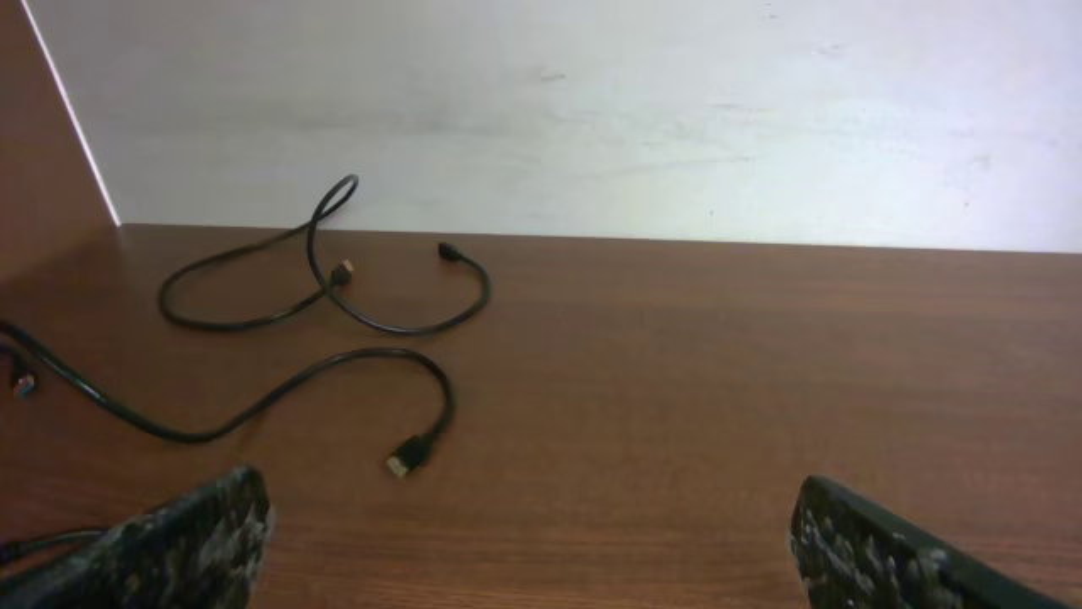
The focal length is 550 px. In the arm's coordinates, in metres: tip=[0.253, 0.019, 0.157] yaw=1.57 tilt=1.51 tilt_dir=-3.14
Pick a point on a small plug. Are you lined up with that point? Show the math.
Small plug: at (408, 459)
Where the gripper would land if lowered vertically: below the picture
Offset right in the picture ≈ -0.081 m
Offset up in the picture ≈ 0.174 m
Picture right, in the arm's axes = (cos(yaw), sin(yaw)) = (cos(1.57), sin(1.57)) = (0.001, 1.000)
Picture up, in the arm's axes = (-sin(yaw), cos(yaw)) = (-1.000, 0.001)
Move = offset right · picture right + offset up · picture up = -0.081 · (0.001, 1.000) + 0.174 · (-1.000, 0.001) = (-0.174, -0.081) m
Goal = tip + move = (0.253, 0.019) + (-0.174, -0.081) = (0.079, -0.062) m
Length of the move = √((-0.174)² + (-0.081)²) = 0.192 m
Lined up (within 0.02 m)? 0.192 ≥ 0.02, so no
